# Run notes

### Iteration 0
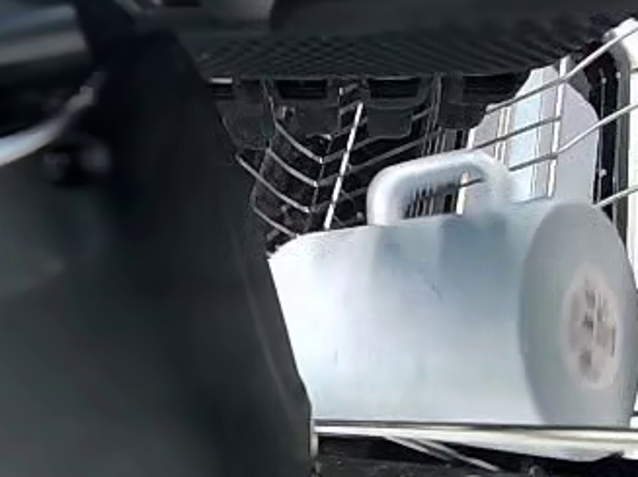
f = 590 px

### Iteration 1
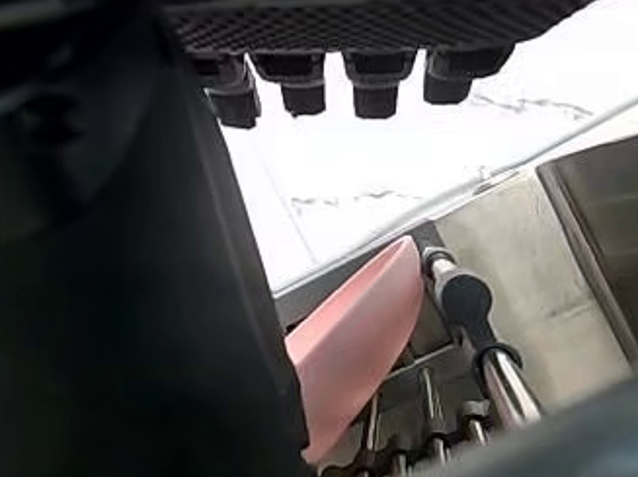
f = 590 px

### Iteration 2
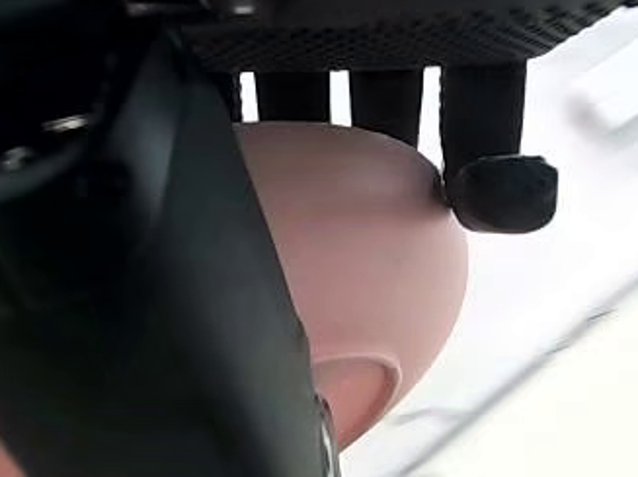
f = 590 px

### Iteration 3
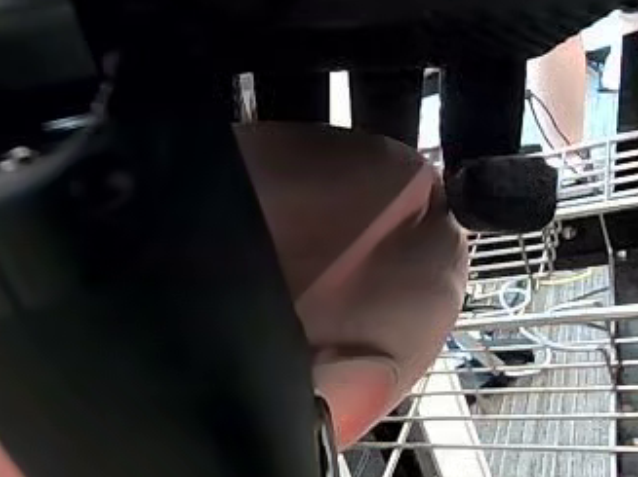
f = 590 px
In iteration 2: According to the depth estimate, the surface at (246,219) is 64 mm from the camera.
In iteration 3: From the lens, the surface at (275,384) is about 67 mm away.
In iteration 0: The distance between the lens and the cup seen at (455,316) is 150 mm.
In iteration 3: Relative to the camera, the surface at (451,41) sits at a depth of 63 mm.
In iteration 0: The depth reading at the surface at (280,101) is 118 mm.
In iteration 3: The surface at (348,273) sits 106 mm from the camera.
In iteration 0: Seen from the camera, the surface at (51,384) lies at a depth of 56 mm.
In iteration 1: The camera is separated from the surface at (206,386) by 62 mm.
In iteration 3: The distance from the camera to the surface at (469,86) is 113 mm.
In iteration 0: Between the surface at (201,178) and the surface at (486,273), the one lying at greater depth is the surface at (486,273).
